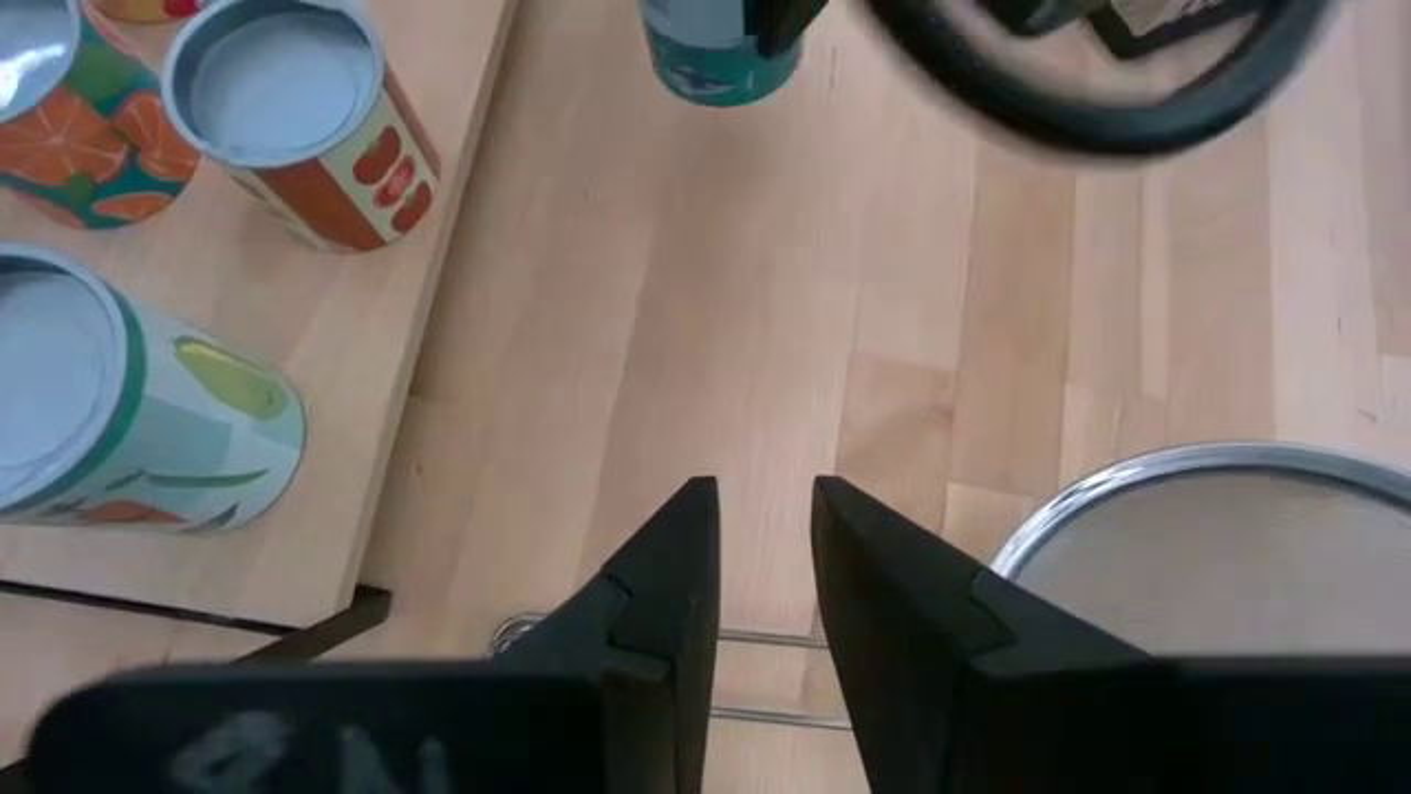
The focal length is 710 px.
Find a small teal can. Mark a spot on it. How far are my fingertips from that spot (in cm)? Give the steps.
Where the fingertips would meet: pixel (772, 518), depth ≈ 10.9 cm
Small teal can: pixel (713, 67), depth ≈ 26.4 cm
Ahead = object depth − fingertip depth = 26.4 − 10.9 = 15.5 cm
Right of the fingertips ≈ -0.7 cm
Down from the fingertips ≈ -14.1 cm
Total distance = √(ahead² + right² + down²) = √(15.5² + (-0.7)² + (-14.1)²) = 21.0 cm
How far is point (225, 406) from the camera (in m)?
0.199
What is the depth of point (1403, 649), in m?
0.218
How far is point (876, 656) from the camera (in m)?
0.078
